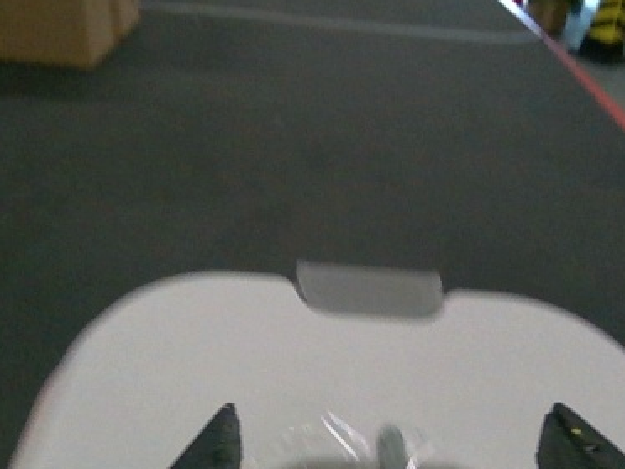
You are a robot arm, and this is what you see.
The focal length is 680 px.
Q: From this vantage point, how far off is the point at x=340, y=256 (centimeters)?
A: Estimated at 63.1cm.
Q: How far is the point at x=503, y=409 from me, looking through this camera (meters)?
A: The camera is 0.244m from the point at x=503, y=409.
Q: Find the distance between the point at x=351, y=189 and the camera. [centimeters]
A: Depth: 74.6cm.
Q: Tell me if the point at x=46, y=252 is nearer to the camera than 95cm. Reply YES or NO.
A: YES
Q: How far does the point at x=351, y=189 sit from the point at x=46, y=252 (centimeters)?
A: About 31.9cm apart.
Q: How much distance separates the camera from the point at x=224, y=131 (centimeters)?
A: The point at x=224, y=131 sits about 84.1cm away.
